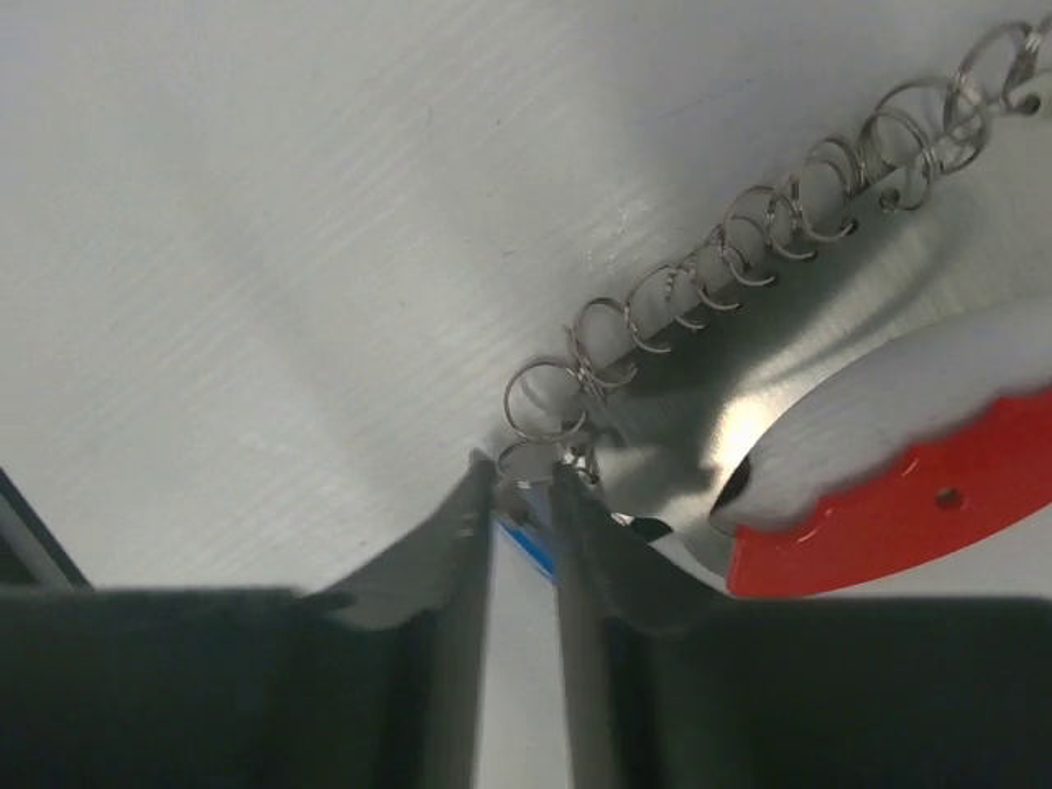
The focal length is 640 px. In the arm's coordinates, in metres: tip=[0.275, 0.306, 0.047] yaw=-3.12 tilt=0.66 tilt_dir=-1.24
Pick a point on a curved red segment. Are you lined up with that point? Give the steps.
Curved red segment: at (962, 485)
Going straight down, the gripper lands at: (552, 432)
Gap right in the image ≈ 0.107 m
Gap up in the image ≈ -0.007 m
Image right, in the arm's axes = (cos(yaw), sin(yaw)) = (cos(-3.12), sin(-3.12)) = (-1.000, -0.022)
Image up, in the arm's axes = (-sin(yaw), cos(yaw)) = (0.022, -1.000)
Move = gap right · image right + gap up · image up = 0.107 · (-1.000, -0.022) + (-0.007) · (0.022, -1.000) = (-0.107, 0.005) m
Target = tip + move = (0.275, 0.306) + (-0.107, 0.005) = (0.168, 0.311) m
Length of the move = √((-0.107)² + 0.005²) = 0.107 m
Lined up (within 0.02 m)? 0.107 ≥ 0.02, so no
